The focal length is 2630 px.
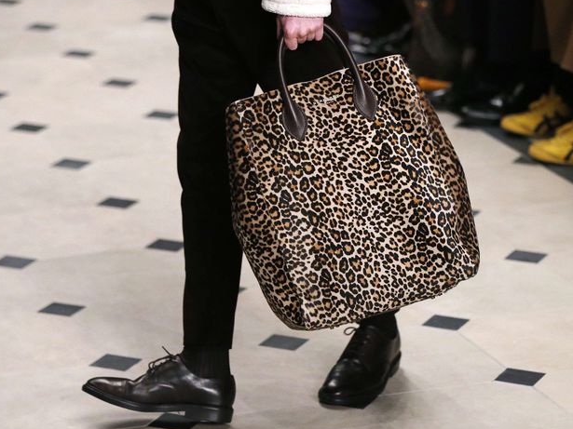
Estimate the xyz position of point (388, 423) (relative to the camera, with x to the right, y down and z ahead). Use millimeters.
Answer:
(252, 521, 6524)

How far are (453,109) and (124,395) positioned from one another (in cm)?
572

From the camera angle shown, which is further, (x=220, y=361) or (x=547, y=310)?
(x=547, y=310)

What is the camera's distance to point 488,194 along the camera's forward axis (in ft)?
32.3

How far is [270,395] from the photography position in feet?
22.5

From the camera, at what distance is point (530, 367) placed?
23.4 ft

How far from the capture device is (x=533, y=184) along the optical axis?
10035 millimetres

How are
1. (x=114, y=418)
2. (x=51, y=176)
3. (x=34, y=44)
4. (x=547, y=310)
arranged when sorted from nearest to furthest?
(x=114, y=418)
(x=547, y=310)
(x=51, y=176)
(x=34, y=44)

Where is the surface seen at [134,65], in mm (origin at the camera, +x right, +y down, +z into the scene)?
(-773, -759, 13381)

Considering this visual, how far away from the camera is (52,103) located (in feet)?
39.9

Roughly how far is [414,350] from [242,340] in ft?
1.67

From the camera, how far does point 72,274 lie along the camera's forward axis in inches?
332

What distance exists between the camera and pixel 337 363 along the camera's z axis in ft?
22.2

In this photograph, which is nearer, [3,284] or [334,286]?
[334,286]

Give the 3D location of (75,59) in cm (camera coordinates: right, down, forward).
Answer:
(-109, -81, 1365)

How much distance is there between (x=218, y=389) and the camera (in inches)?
252

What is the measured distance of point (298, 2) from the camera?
5.49m

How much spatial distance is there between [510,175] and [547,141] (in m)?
0.39

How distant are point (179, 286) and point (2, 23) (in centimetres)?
710

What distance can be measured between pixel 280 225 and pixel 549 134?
5828 millimetres

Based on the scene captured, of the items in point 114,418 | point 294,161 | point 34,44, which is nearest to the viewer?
point 294,161

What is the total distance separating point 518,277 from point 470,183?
5.74 ft
